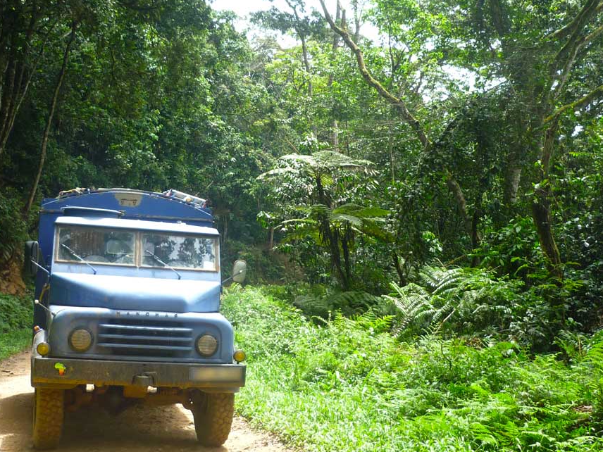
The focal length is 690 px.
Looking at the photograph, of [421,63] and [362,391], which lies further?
[421,63]

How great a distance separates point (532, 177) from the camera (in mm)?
13205

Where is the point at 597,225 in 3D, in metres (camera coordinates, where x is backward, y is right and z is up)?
(-10.88, 4.65, 0.01)

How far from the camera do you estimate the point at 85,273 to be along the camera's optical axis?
7632 millimetres

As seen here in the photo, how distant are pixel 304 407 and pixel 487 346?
2.66m

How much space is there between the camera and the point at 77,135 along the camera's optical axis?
28.0 meters

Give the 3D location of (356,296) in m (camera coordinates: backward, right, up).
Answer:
(-15.74, 1.26, -1.59)

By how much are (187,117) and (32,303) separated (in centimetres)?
1191

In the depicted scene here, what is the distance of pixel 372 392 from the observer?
28.3ft

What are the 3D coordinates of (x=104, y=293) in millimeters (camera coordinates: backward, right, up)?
(-7152, -2050, -706)

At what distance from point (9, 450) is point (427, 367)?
188 inches

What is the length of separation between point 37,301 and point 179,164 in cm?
2411

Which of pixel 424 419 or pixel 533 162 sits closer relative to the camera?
pixel 424 419

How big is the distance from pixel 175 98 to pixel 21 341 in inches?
427

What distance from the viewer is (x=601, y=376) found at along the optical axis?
21.9 ft

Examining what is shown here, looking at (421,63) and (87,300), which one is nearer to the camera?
(87,300)

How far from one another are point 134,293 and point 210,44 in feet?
76.0

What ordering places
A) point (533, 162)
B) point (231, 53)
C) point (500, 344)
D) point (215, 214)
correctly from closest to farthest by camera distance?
point (500, 344) → point (533, 162) → point (231, 53) → point (215, 214)

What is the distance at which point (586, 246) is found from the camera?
10.9 m

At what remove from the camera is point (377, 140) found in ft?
70.1

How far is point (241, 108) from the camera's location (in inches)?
1313

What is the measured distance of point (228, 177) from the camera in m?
34.5

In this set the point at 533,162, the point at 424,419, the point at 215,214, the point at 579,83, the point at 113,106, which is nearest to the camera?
the point at 424,419
